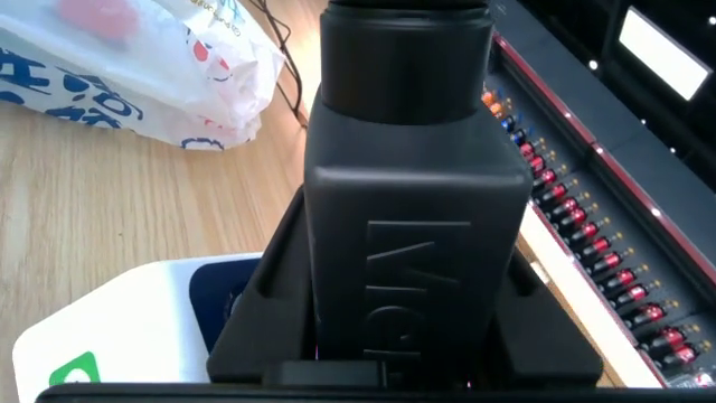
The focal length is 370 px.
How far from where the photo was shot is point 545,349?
0.068m

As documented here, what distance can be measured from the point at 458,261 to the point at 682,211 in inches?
119.63

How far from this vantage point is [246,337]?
68 millimetres

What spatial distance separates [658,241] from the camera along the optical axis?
224.4 cm

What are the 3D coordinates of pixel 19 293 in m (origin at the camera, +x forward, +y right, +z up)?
(0.120, -0.111, -0.029)

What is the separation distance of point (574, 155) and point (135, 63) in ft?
9.923

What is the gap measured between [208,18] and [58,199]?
140mm

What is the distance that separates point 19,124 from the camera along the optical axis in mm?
156

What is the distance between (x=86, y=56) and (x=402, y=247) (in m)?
0.137

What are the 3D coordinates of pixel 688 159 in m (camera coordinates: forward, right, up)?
(2.529, 2.287, 0.313)

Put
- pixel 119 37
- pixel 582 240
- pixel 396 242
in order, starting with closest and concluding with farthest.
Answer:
pixel 396 242 < pixel 119 37 < pixel 582 240

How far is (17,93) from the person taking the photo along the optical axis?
14.8 cm

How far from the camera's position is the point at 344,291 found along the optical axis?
0.221 ft

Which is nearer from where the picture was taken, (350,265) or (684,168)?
(350,265)

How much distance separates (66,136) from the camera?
6.80 inches

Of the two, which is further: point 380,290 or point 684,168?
point 684,168

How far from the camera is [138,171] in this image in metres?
0.197
